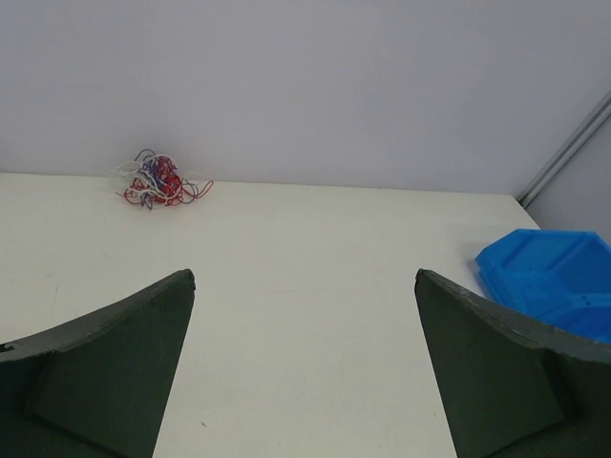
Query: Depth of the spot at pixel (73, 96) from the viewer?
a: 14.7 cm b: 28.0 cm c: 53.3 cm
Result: c: 53.3 cm
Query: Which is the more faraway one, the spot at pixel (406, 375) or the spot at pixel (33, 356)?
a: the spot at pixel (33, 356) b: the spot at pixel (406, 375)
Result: b: the spot at pixel (406, 375)
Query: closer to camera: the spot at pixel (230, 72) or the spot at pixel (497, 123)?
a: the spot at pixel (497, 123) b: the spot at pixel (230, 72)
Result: b: the spot at pixel (230, 72)
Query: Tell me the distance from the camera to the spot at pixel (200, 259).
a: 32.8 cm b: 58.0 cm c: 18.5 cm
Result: b: 58.0 cm
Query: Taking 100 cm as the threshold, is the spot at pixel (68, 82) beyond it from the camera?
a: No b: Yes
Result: a: No
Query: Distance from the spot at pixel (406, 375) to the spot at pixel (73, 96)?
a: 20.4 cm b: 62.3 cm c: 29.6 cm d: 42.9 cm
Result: b: 62.3 cm
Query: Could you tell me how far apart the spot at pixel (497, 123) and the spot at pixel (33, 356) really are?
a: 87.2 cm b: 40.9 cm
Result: a: 87.2 cm
